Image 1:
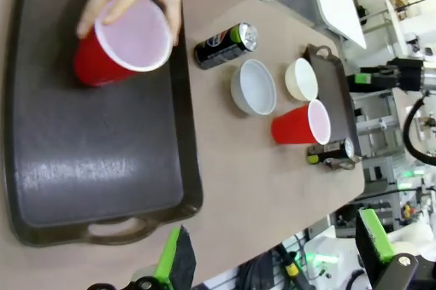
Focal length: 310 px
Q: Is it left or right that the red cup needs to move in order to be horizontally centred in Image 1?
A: left
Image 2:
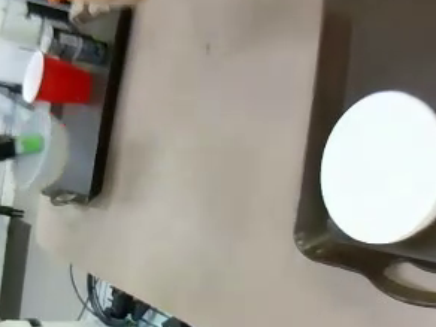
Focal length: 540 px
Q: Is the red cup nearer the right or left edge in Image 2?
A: left
